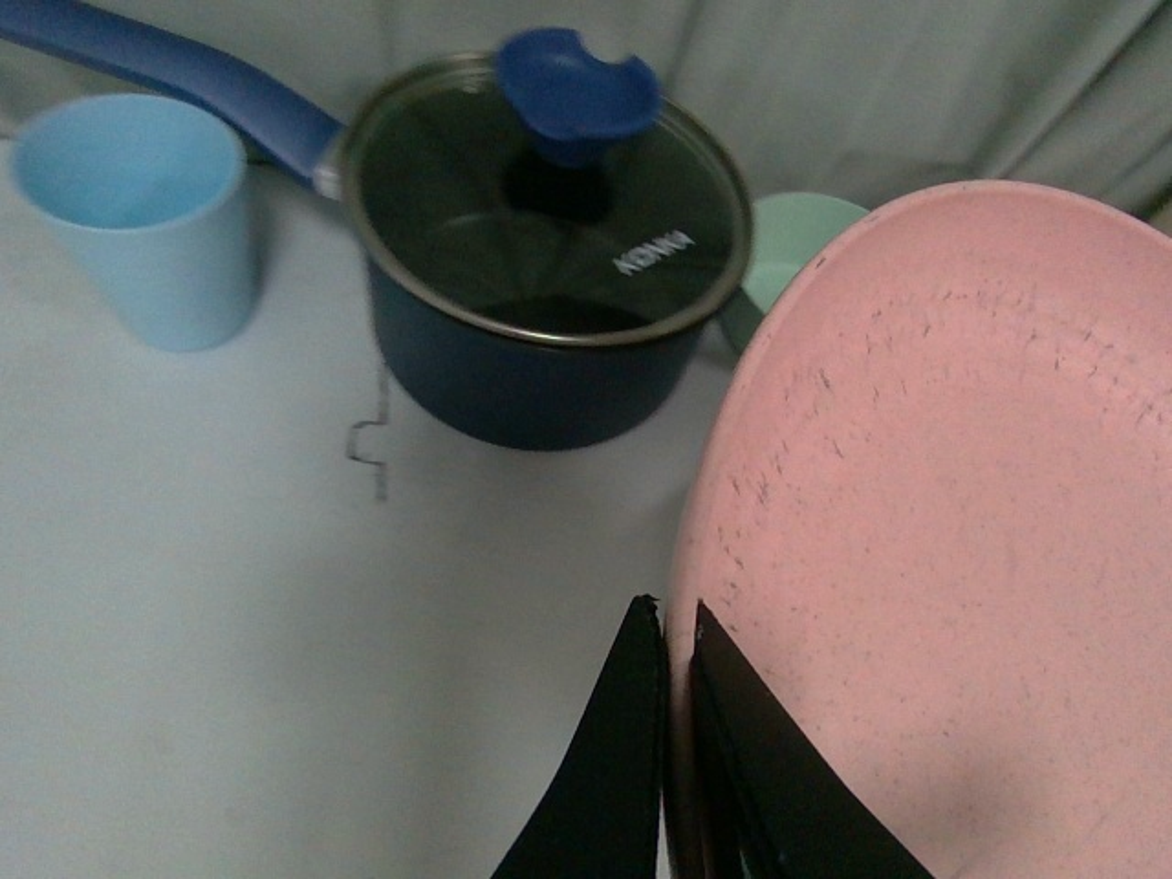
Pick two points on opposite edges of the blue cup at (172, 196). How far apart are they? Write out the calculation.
True span ≈ 7.6 cm
Edges: (82, 268), (240, 144)
Span in the image = √((240 - 82)² + (268 - 144)²) = 201 px
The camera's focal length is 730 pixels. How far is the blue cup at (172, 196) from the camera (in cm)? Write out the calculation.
Depth = focal length × true span / span in the image = 730 × 7.6 / 201 = 27.6 cm
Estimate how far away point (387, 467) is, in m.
0.32
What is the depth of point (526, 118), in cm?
25.3
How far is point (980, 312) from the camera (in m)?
0.17
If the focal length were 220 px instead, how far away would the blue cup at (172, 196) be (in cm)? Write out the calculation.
Depth = focal length × true span / span in the image = 220 × 7.6 / 201 = 8.3 cm
